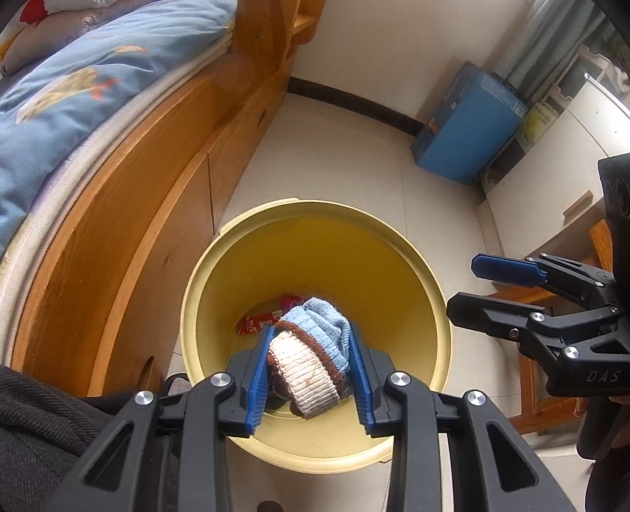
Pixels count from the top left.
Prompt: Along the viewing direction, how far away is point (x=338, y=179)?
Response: 73.3 centimeters

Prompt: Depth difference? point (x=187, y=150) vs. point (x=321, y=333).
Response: 20.6 centimeters

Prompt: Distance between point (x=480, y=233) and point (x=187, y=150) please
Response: 93.5 centimeters

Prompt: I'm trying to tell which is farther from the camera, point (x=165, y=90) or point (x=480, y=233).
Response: point (x=480, y=233)

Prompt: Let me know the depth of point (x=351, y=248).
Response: 34.3 centimeters

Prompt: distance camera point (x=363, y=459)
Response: 17.7 centimeters

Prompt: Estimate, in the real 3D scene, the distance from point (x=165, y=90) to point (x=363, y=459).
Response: 44.3 centimeters

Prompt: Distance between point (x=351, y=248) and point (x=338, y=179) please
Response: 44.5 centimeters

